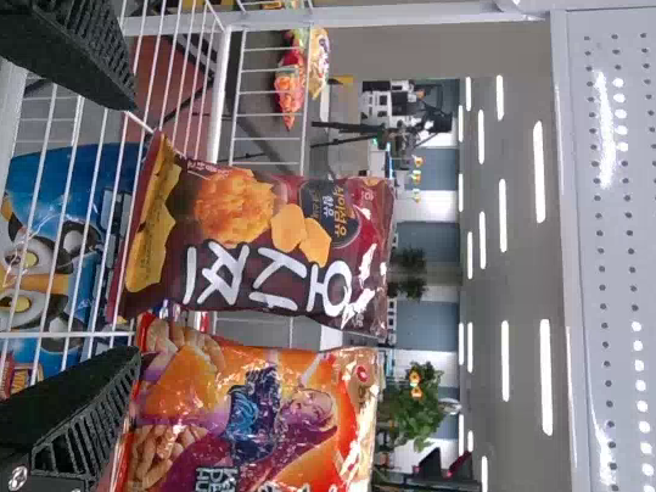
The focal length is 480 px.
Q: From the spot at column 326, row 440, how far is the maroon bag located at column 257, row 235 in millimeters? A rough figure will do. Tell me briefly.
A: Estimated: 172 millimeters.
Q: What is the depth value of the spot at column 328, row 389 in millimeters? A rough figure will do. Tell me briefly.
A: Approximately 406 millimeters.
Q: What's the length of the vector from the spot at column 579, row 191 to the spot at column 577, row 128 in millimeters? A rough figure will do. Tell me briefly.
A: Straight line: 60 millimeters.
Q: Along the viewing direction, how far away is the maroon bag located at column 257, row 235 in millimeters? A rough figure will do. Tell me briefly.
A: Roughly 378 millimeters.
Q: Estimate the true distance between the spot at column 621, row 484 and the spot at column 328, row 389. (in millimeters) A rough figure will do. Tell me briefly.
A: The distance is about 240 millimeters.
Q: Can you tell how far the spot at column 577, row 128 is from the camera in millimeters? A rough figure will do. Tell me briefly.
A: 428 millimeters, roughly.
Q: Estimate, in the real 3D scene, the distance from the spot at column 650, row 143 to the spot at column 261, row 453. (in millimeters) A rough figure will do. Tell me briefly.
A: It comes to 419 millimeters.
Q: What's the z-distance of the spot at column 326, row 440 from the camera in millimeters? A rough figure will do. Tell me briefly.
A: Looks like 388 millimeters.
